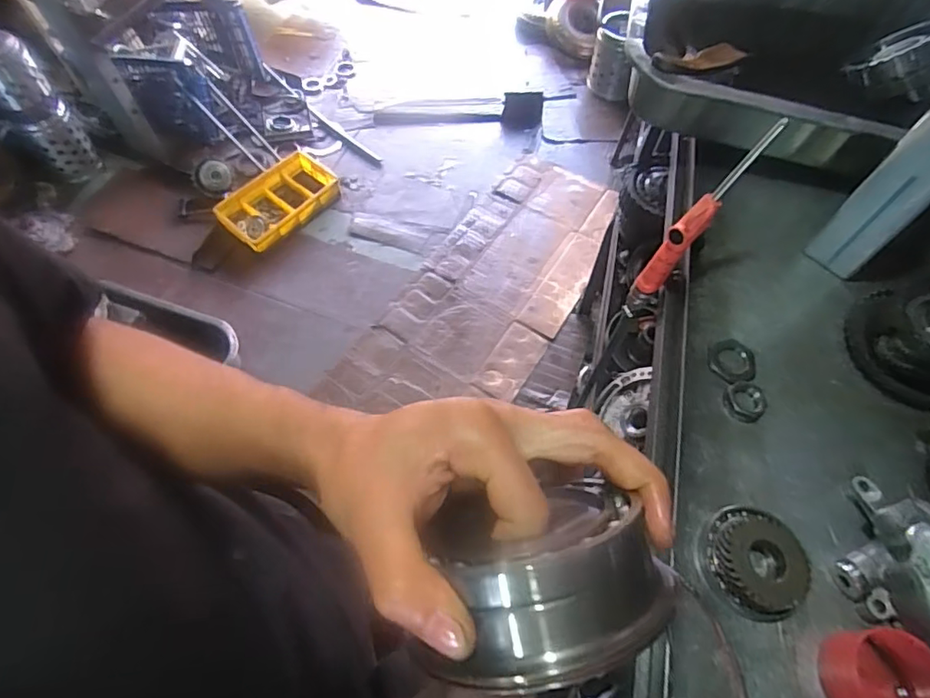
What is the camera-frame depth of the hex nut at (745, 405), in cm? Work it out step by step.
Opposite edges: (723, 401), (767, 401)
True span parallel to the image plane ≈ 4.1 cm
Span in pixels = 767 - 723 = 44 px
Focal length ≈ 560 px
Distance from the camera = focal length * true span / span in pixels = 560 * 4.1 / 44 = 52.2 cm
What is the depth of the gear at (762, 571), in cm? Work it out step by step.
Opposite edges: (755, 508), (756, 620)
True span parallel to the image plane ≈ 9.1 cm
Span in pixels = sqrt((756 - 755)^2 + (620 - 508)^2) = 112 px
Distance from the camera = focal length * true span / span in pixels = 560 * 9.1 / 112 = 45.5 cm
